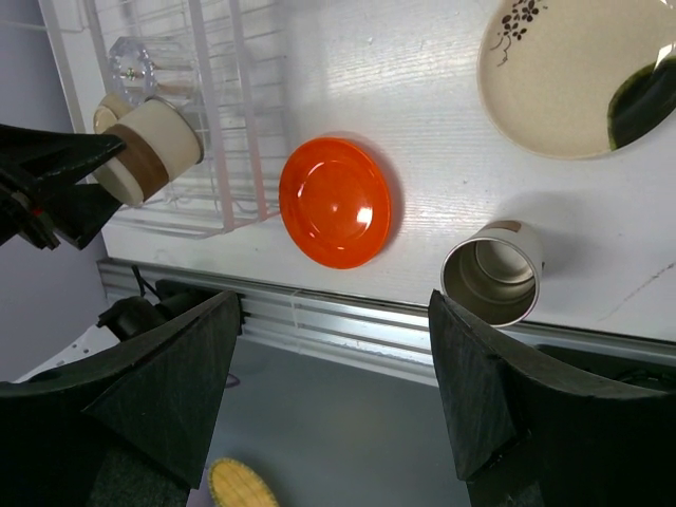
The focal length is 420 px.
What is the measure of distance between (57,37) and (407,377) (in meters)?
0.757

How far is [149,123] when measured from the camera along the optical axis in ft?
1.256

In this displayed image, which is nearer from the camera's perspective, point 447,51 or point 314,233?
point 447,51

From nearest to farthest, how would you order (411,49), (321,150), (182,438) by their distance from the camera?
(182,438)
(411,49)
(321,150)

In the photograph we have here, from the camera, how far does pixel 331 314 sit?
1.779 feet

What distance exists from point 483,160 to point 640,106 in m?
0.124

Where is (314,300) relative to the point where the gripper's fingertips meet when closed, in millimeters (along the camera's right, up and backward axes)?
(-37, -46, -401)

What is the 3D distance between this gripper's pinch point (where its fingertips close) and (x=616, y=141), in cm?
29.2

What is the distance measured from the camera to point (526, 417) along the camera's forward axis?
0.221 feet

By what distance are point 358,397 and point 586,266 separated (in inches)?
13.09

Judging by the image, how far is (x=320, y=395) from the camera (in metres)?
0.600

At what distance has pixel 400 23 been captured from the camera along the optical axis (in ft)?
1.278

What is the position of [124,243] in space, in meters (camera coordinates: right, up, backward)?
(-0.411, 0.015, -0.763)

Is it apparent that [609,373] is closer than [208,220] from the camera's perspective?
Yes

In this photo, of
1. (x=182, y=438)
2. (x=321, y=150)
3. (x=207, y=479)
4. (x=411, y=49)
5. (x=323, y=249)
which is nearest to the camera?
(x=182, y=438)

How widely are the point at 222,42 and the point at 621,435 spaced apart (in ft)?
1.858

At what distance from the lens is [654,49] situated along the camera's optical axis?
0.971 feet

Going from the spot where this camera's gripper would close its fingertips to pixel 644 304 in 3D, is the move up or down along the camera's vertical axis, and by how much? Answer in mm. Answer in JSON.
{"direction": "down", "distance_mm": 27}

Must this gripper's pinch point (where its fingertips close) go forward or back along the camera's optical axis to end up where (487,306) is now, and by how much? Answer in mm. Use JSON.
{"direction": "forward", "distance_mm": 223}

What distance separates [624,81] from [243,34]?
1.303ft

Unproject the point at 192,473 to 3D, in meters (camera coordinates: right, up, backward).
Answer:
(-0.040, -0.058, -0.107)

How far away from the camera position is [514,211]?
0.387 m

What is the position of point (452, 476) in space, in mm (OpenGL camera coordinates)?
(134, -282, -515)

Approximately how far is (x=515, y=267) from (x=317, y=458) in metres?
0.448

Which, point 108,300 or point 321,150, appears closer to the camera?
point 321,150

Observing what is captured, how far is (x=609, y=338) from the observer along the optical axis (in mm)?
376

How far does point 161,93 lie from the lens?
415 mm
